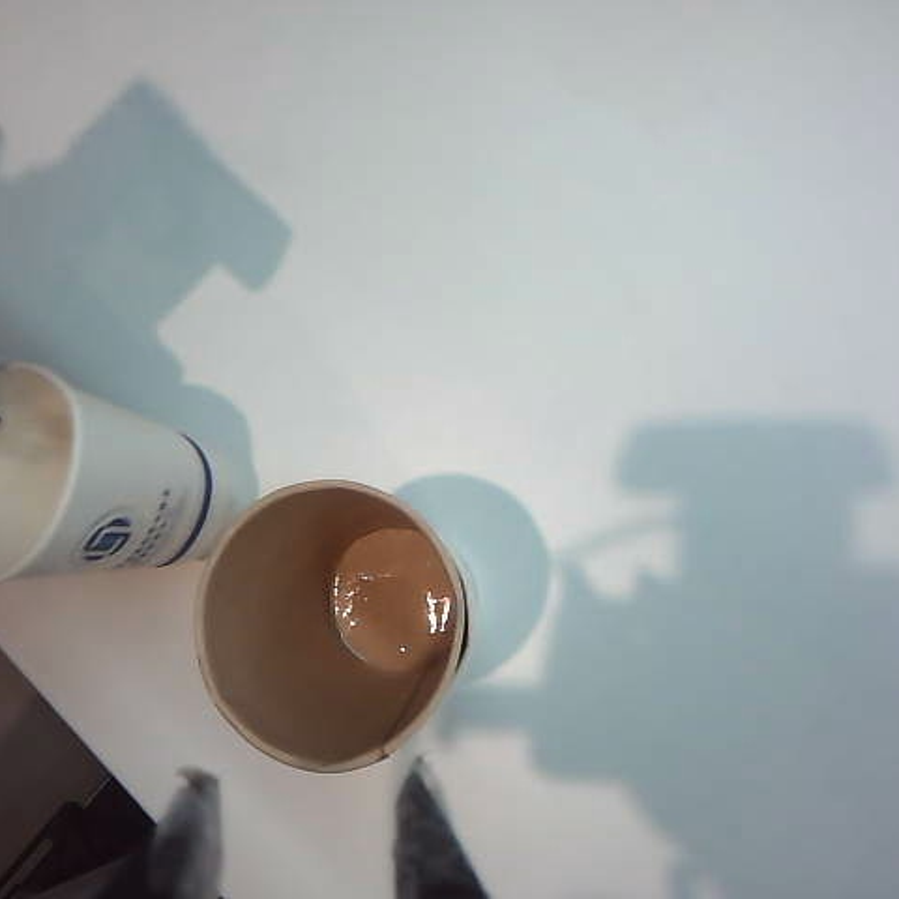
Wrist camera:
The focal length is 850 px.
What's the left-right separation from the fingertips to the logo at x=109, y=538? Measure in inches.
Left 3.4 inches
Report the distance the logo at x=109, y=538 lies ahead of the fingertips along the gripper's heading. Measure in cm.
15.8 centimetres
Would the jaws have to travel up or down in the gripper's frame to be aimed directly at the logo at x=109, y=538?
Down
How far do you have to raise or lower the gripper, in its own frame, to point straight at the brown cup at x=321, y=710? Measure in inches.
Down 4.8 inches
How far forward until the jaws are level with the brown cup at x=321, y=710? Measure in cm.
11.6 centimetres
